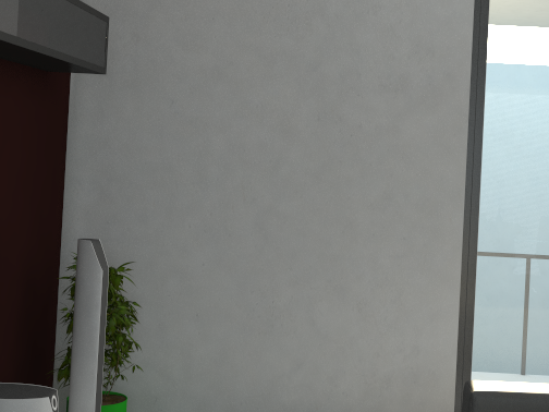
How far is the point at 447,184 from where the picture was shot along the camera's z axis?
17.6 ft

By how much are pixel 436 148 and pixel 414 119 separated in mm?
205

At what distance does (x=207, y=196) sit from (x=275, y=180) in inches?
15.4

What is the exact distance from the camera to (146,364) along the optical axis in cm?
555

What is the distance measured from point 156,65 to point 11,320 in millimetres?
1602

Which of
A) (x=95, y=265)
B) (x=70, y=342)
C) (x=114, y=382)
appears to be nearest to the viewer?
(x=95, y=265)

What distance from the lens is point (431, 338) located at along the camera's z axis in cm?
541

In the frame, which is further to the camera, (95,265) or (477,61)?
(477,61)

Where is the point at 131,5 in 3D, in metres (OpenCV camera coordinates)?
(-0.81, -1.13, 5.45)

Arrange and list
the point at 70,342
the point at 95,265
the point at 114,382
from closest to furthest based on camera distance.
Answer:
the point at 95,265 → the point at 70,342 → the point at 114,382

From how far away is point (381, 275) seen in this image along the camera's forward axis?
17.8ft

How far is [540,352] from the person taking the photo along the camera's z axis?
5472 millimetres

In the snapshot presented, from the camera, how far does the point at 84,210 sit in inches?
218

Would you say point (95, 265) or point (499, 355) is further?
point (499, 355)

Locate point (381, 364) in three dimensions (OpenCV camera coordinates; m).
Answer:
(0.60, 0.88, 5.45)

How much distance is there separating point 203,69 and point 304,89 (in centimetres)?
58

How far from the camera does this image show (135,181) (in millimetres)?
5502

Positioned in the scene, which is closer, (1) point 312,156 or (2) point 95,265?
(2) point 95,265

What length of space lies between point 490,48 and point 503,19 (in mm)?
184

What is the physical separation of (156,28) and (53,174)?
99cm

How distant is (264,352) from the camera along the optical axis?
5494 millimetres

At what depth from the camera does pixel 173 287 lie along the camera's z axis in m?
5.52

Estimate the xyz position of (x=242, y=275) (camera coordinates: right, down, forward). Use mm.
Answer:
(-177, 384, 5480)
